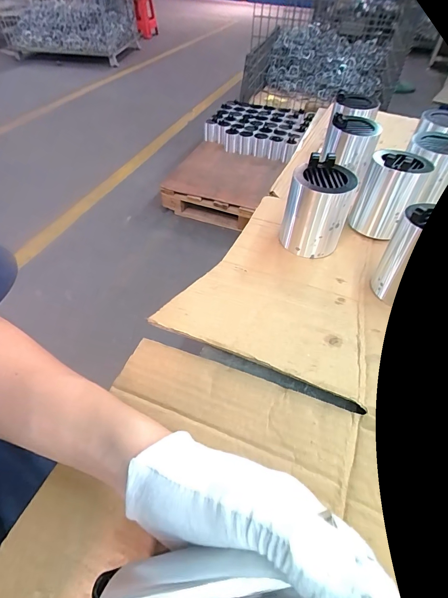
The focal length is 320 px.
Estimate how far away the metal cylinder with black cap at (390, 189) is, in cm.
50.6
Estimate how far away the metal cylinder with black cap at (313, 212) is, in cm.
47.1
